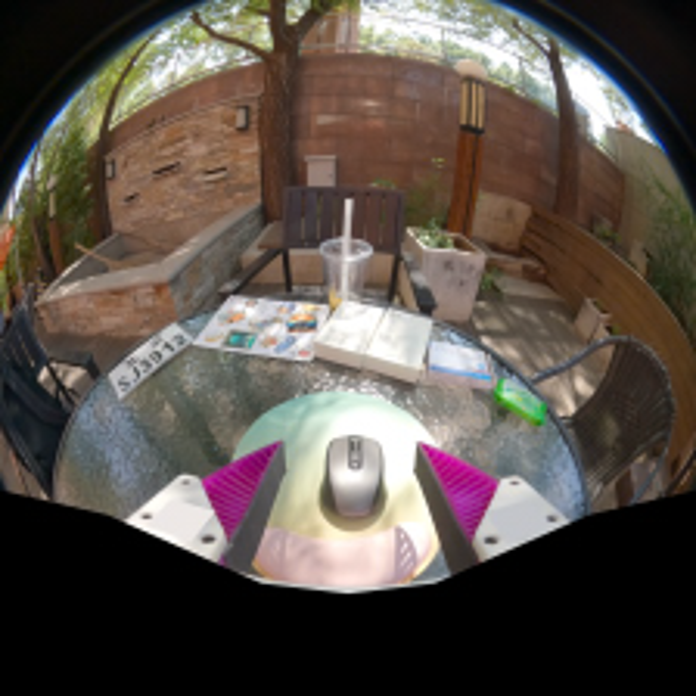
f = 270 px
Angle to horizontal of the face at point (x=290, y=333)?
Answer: About 1°.
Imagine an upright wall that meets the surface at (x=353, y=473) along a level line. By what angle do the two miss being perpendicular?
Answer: About 11°.
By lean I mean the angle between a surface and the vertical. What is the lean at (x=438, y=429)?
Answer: About 90°.
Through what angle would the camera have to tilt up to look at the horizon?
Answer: About 42°.
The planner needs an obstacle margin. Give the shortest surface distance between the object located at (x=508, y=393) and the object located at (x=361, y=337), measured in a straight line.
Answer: About 11.0 centimeters.
